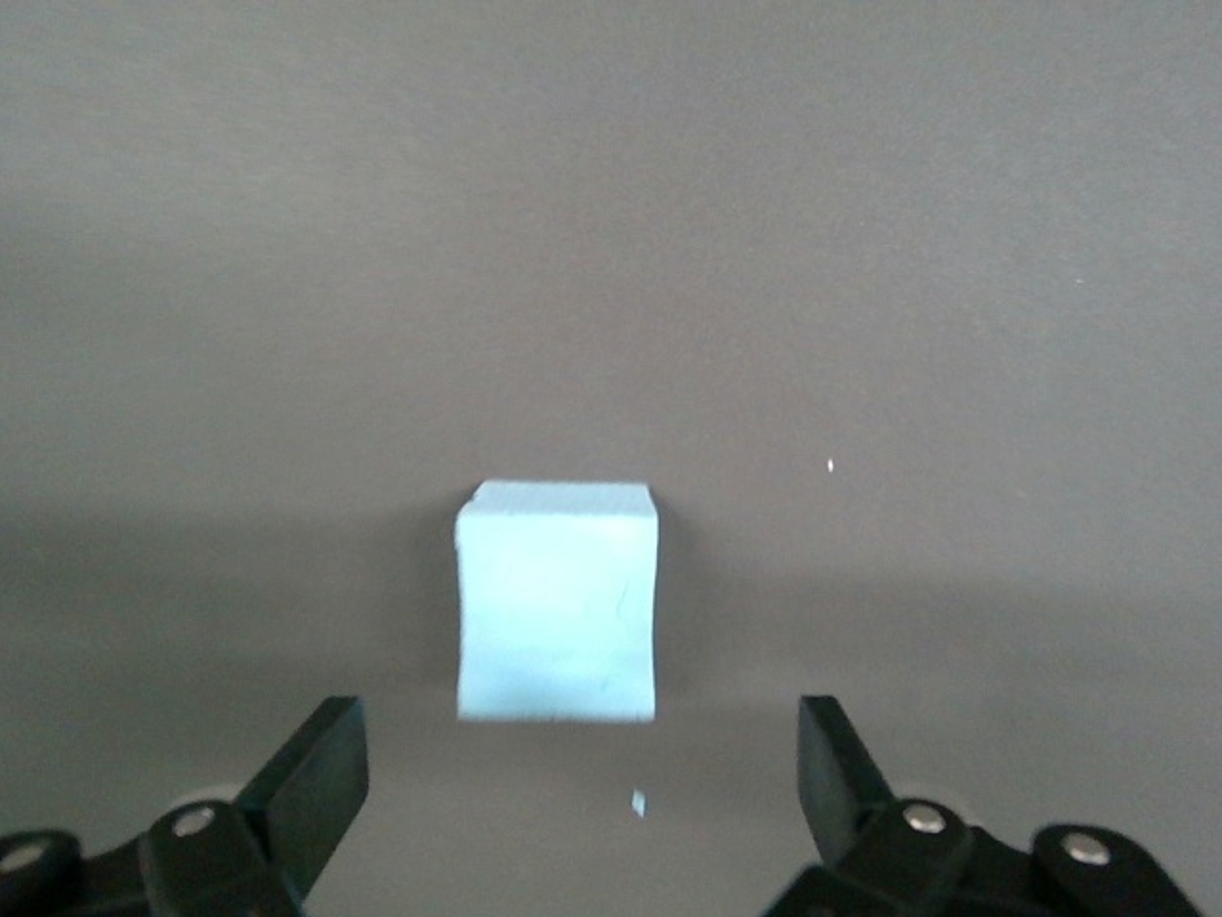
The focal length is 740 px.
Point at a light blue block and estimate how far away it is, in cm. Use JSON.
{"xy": [558, 558], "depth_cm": 21.3}
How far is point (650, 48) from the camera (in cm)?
24.9
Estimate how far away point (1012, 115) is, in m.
0.260
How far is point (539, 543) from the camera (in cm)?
21.2
